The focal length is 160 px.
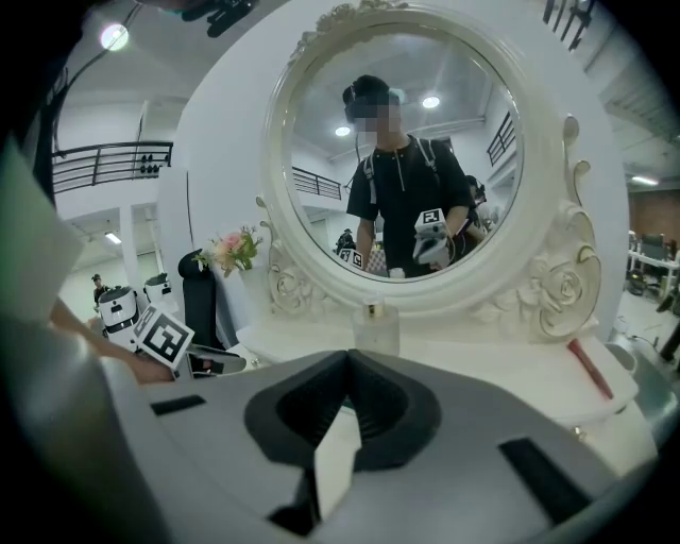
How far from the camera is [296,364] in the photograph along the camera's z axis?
81 mm

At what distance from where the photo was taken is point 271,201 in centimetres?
33.3

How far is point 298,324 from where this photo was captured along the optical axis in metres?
0.37

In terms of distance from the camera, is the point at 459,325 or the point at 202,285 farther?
the point at 202,285

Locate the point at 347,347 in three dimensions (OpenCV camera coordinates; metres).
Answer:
(0.006, 0.135, 0.262)

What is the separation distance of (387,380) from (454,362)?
0.19m

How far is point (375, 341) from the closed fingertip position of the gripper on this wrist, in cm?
10.5

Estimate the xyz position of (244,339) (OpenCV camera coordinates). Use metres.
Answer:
(-0.233, 0.162, 0.322)

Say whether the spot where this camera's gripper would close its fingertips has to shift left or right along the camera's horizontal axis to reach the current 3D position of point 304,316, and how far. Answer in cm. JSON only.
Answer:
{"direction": "left", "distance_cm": 9.1}

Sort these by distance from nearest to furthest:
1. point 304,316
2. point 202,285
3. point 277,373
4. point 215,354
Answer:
1. point 277,373
2. point 215,354
3. point 304,316
4. point 202,285

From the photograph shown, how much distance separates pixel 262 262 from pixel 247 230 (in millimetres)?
103

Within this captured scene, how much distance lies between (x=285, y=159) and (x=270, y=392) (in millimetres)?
435

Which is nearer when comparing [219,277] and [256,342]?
[256,342]

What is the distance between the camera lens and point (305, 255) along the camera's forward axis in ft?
1.02

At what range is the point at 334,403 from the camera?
83mm

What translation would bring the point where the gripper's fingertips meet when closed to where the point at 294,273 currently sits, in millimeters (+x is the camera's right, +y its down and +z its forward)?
(-106, -45, 247)

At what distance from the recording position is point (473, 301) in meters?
0.18

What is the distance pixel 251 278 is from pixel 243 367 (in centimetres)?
25.8

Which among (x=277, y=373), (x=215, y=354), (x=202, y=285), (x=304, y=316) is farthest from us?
(x=202, y=285)

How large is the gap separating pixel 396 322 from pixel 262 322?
1.216 ft

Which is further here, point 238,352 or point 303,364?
point 238,352

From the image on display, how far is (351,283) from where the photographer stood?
0.899ft

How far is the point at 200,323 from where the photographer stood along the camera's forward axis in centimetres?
72.7

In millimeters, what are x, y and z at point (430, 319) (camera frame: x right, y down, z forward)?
(128, 73, 216)

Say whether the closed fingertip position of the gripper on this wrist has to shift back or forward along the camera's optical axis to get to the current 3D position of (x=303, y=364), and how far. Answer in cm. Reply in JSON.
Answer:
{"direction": "back", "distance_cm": 2.4}

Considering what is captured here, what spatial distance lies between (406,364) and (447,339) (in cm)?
19.5

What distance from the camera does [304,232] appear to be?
0.33 m
